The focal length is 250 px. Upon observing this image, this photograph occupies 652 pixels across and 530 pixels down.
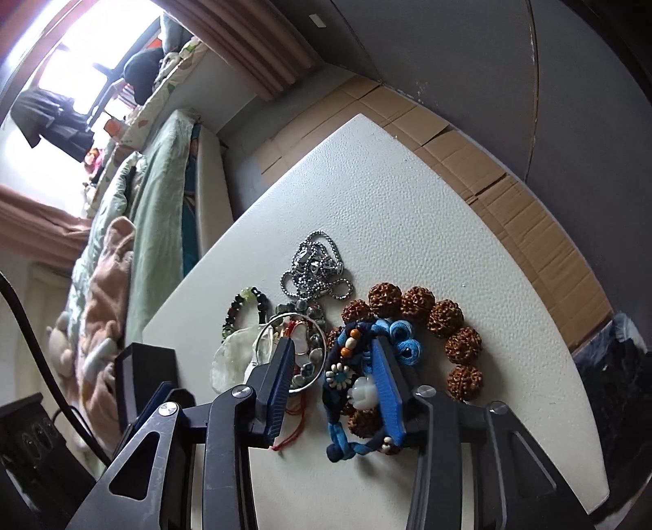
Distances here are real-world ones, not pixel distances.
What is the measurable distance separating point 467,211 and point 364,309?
0.083 m

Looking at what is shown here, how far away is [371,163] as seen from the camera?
0.173 meters

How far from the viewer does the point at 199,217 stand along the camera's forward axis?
0.682m

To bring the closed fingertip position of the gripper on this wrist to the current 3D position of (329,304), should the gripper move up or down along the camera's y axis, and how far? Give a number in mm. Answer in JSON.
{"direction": "up", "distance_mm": 21}

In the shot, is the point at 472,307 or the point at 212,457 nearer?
the point at 212,457

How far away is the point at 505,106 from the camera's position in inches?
13.33

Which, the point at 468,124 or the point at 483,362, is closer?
the point at 483,362

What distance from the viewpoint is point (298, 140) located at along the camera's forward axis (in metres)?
0.976

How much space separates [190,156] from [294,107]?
0.609 metres

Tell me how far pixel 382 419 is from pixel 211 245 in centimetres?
67.7

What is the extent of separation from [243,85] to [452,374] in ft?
5.640

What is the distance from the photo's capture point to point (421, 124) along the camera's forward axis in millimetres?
674

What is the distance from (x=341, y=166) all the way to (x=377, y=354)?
0.151m

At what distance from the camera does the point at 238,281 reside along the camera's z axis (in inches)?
8.67

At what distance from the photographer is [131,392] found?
242 millimetres

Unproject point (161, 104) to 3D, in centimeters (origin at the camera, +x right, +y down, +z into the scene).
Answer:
(-101.0, -105.5, 97.0)

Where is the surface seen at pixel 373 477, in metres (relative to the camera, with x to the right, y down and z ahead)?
(0.027, 0.118, 0.116)

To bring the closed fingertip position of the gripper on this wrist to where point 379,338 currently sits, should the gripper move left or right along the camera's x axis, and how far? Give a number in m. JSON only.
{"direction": "right", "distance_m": 0.021}

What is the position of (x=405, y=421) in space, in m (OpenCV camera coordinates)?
(0.023, 0.043, 0.066)

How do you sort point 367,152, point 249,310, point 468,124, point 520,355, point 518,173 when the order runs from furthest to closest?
point 468,124 > point 518,173 > point 249,310 > point 367,152 > point 520,355

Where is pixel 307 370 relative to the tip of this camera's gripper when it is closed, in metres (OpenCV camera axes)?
(-0.014, 0.017, 0.014)

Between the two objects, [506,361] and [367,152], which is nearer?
[506,361]

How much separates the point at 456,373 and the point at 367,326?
50 millimetres

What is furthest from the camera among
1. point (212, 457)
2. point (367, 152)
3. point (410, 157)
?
point (367, 152)

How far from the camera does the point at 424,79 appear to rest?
1.765 ft

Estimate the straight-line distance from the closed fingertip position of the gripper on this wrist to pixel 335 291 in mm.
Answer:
45

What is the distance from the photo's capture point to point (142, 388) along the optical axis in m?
0.195
